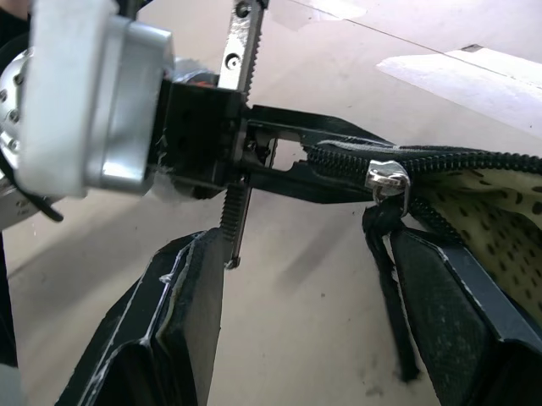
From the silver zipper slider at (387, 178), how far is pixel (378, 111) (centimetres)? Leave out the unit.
15.1
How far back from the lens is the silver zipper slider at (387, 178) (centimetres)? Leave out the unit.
8.8
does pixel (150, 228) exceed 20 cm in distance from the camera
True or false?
true
